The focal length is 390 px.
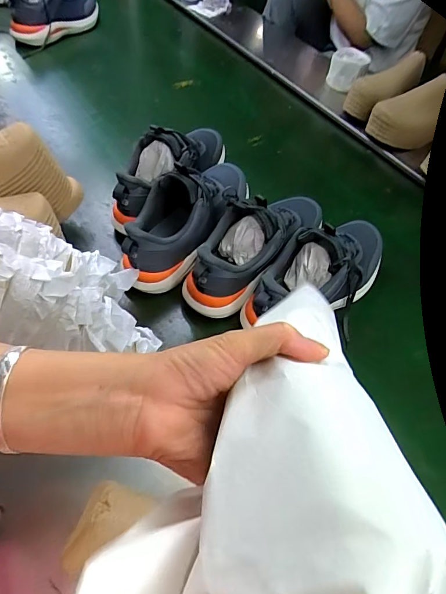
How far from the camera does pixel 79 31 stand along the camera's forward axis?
124.8 cm

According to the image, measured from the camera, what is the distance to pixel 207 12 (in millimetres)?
1464

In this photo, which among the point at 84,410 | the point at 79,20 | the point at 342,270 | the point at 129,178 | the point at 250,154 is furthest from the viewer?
the point at 79,20

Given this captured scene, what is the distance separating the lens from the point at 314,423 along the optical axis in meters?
0.187

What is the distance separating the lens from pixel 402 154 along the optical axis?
98.4 centimetres

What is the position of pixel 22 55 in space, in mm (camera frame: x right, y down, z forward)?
(-560, -676, 1100)

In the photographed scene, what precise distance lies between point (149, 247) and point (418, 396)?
49.4 centimetres

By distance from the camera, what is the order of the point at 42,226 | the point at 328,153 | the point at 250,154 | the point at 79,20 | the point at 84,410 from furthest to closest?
the point at 79,20 → the point at 328,153 → the point at 250,154 → the point at 42,226 → the point at 84,410

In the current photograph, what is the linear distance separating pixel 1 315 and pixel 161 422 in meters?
0.226

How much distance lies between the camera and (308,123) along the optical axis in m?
1.107

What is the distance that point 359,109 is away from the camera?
1.039 m

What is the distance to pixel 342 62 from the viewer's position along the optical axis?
112.3 cm

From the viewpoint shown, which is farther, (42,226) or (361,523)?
(42,226)

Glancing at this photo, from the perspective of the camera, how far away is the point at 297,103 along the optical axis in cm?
111.6

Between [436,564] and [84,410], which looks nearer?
[436,564]

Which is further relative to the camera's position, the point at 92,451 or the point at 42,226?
the point at 42,226

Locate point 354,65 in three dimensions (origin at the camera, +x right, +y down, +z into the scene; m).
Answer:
(0.373, -0.658, 1.114)

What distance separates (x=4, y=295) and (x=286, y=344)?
26.2 centimetres

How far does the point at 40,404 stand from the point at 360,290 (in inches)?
23.10

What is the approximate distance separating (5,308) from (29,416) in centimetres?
17.5

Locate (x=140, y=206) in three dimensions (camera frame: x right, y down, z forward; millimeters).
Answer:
(-141, -155, 670)

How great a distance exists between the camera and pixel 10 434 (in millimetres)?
217

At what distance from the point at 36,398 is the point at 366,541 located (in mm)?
173
